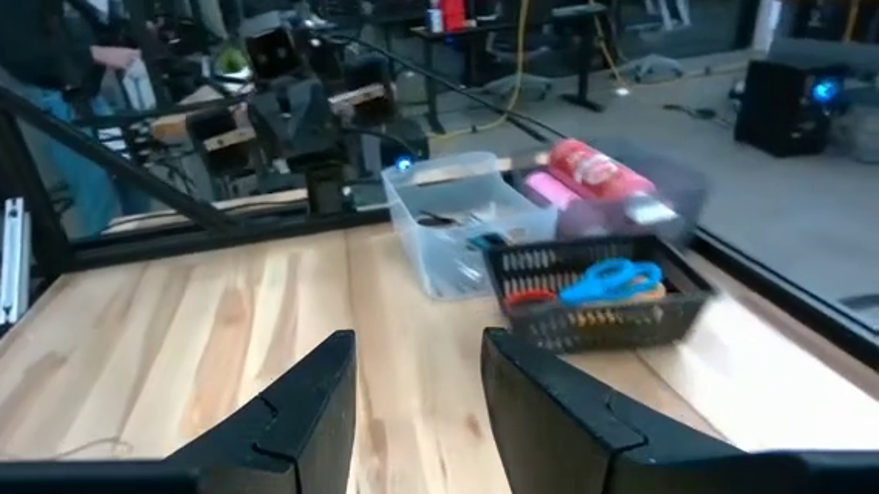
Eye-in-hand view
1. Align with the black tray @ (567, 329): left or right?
right
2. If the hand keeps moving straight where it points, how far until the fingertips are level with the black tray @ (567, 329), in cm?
24.5
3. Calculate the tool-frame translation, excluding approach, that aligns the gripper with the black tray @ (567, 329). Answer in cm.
12.8 to the right, 11.9 down
